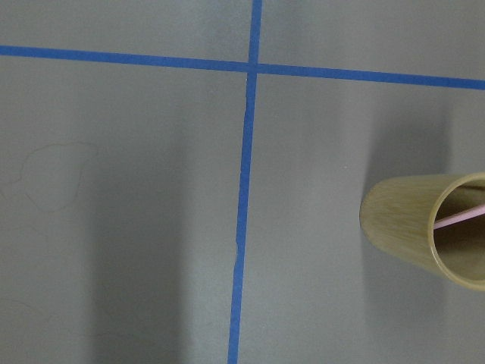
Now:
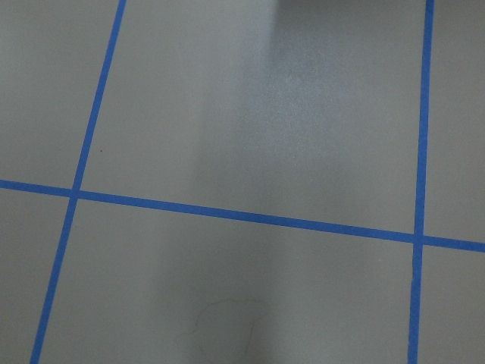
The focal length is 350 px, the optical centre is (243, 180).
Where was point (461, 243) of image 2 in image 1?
[295, 69]
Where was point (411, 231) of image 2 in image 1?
[245, 60]
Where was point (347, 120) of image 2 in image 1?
out of view
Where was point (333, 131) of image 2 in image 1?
out of view
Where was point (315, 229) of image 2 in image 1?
[144, 63]
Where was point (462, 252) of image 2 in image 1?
[296, 79]
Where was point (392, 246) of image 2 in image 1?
[225, 77]
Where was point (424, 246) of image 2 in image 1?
[258, 75]
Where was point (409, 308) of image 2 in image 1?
[242, 138]
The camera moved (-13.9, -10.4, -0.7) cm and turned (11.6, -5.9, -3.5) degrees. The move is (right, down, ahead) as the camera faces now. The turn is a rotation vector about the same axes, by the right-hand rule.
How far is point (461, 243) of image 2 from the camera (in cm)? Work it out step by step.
Same point in image 1: (295, 69)
Lens distortion: small
Corrected for the turn = (295, 69) rotated by (-11.6, 5.9, 3.5) degrees = (334, 146)
Disparity in x = 334 - 461 = -127 px
Pixels from centre = 334 - 243 = 91 px
Depth = (focal length × move right - pixels from centre × move ahead) / disparity = (350 × (-13.9) - 91 × (-0.7)) / (-127) = (-4865 - (-63.7)) / (-127) = -4801.3 / (-127) = 37.8 cm
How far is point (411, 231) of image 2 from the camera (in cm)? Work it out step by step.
Same point in image 1: (245, 60)
Lens distortion: small
Corrected for the turn = (245, 60) rotated by (-11.6, 5.9, 3.5) degrees = (285, 136)
Disparity in x = 285 - 411 = -126 px
Pixels from centre = 285 - 243 = 42 px
Depth = (focal length × move right - pixels from centre × move ahead) / disparity = (350 × (-13.9) - 42 × (-0.7)) / (-126) = (-4865 - (-29.4)) / (-126) = -4835.6 / (-126) = 38.4 cm
